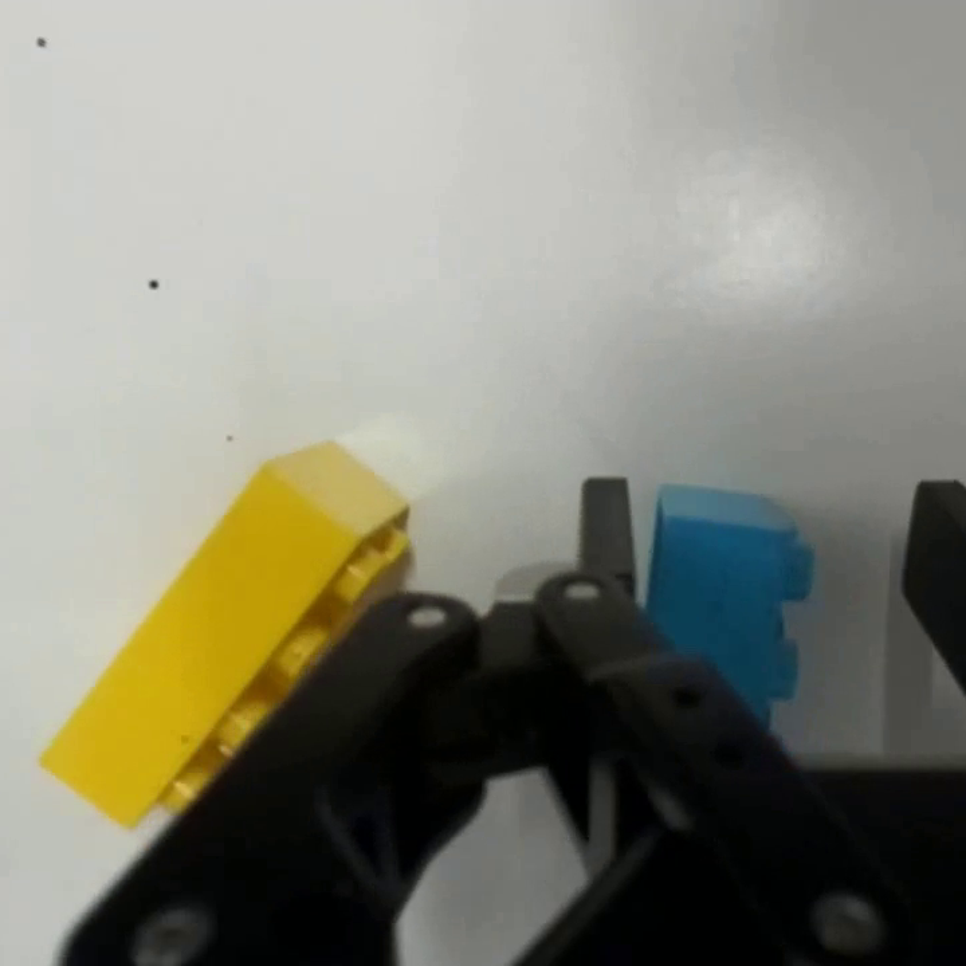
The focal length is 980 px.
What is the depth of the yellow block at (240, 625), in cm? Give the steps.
Real size: about 6.9 cm
Endpoints: (97, 807), (365, 468)
Apparent size = sqrt((365 - 97)^2 + (807 - 468)^2) = 432 px
Distance from the camera = focal length * real size / apparent size = 980 * 6.9 / 432 = 15.7 cm
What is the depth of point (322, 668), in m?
0.107
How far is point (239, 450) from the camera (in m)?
0.181
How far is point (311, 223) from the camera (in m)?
0.173
